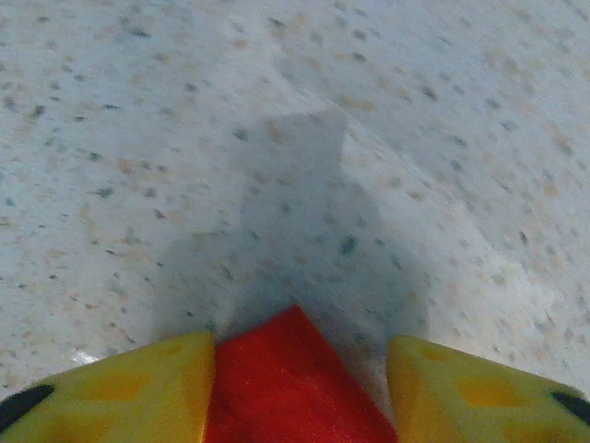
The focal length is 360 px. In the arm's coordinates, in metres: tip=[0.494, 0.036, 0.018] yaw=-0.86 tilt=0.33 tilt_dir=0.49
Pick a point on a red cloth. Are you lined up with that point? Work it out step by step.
Red cloth: at (283, 389)
Going straight down, the gripper lands at: (299, 353)
Error right in the picture ≈ -0.005 m
Error up in the picture ≈ -0.009 m
Picture right, in the arm's axes = (cos(yaw), sin(yaw)) = (cos(-0.86), sin(-0.86)) = (0.652, -0.758)
Picture up, in the arm's axes = (-sin(yaw), cos(yaw)) = (0.758, 0.652)
Move = error right × picture right + error up × picture up = -0.005 × (0.652, -0.758) + (-0.009) × (0.758, 0.652) = (-0.010, -0.002) m
New position = tip + move = (0.494, 0.036) + (-0.010, -0.002) = (0.484, 0.034) m
Distance to move = √((-0.010)² + (-0.002)²) = 0.010 m
Lined up (within 0.02 m)? 0.010 < 0.02, so yes
